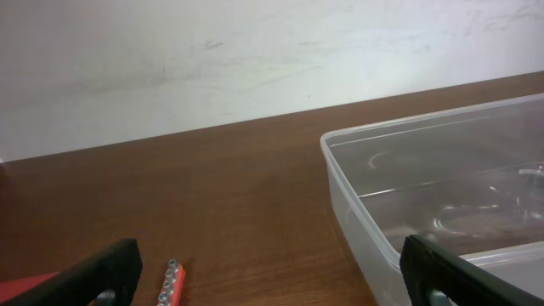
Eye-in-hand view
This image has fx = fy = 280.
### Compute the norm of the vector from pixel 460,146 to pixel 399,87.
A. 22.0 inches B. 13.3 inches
B. 13.3 inches

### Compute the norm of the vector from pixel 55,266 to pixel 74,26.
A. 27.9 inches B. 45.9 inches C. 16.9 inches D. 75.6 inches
C. 16.9 inches

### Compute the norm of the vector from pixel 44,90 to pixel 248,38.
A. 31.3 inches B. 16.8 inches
B. 16.8 inches

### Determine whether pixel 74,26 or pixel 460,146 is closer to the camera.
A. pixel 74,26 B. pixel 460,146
B. pixel 460,146

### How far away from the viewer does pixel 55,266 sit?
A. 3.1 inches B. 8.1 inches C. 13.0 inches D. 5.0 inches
C. 13.0 inches

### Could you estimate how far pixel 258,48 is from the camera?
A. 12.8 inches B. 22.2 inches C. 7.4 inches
B. 22.2 inches

